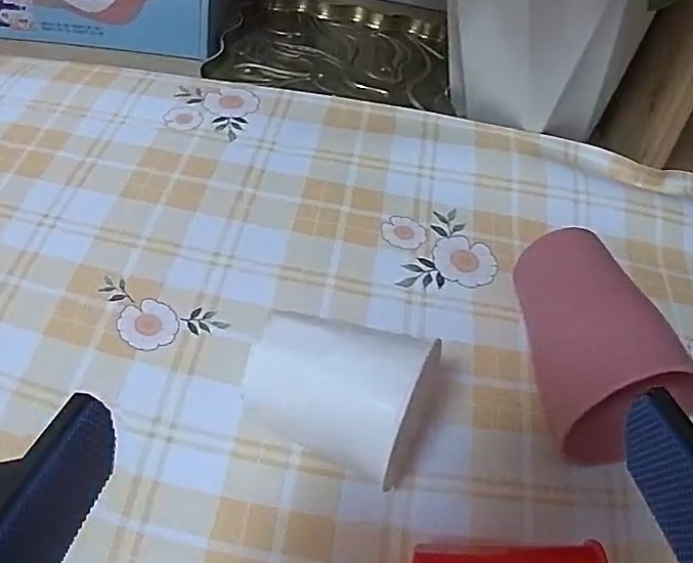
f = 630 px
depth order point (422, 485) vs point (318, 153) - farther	point (318, 153)
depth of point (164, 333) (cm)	29.8
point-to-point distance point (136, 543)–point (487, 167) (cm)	31.0
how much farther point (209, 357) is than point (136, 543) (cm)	6.3
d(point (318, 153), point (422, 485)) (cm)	22.7
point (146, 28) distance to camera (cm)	48.6
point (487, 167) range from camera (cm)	40.7
